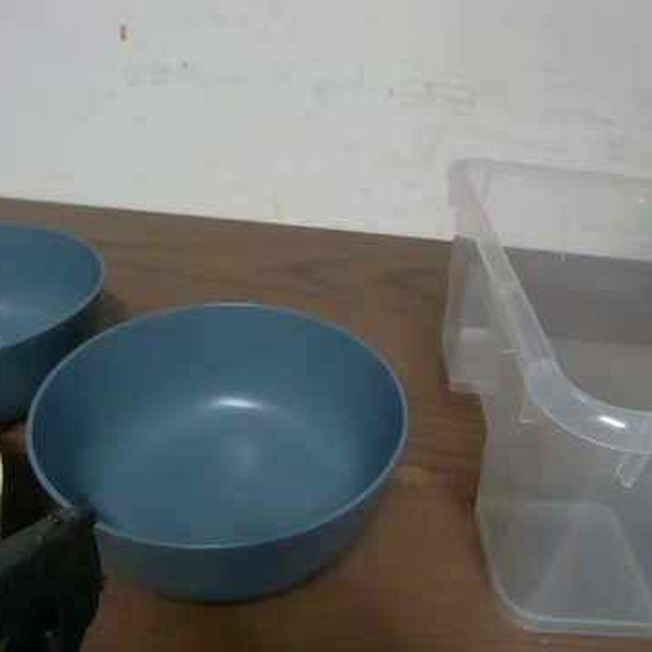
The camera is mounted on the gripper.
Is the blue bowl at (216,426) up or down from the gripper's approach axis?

Move down.

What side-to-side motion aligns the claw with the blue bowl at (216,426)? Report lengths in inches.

About 3.5 inches to the left.

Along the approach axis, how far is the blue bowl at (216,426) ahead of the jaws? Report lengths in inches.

Looks like 8.3 inches.

